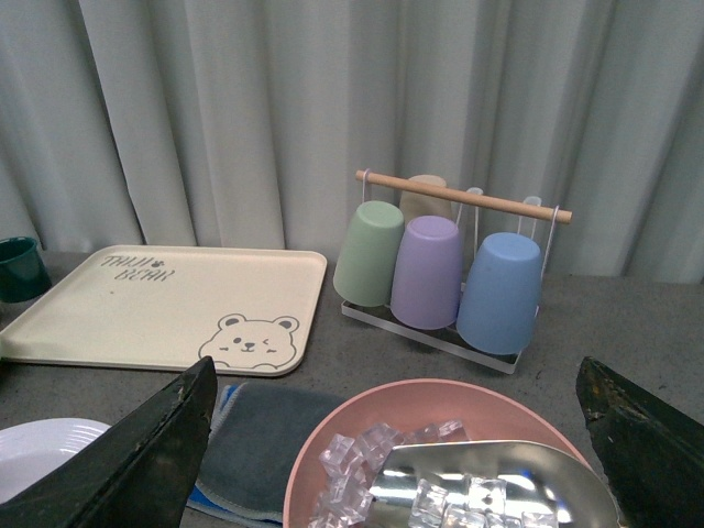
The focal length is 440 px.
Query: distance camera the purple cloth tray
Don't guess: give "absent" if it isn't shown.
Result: absent
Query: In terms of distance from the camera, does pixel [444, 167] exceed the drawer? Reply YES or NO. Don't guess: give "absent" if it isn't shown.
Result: absent
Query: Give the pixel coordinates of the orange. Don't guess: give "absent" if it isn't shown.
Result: absent
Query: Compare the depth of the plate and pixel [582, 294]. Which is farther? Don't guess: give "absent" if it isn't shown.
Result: Pixel [582, 294]
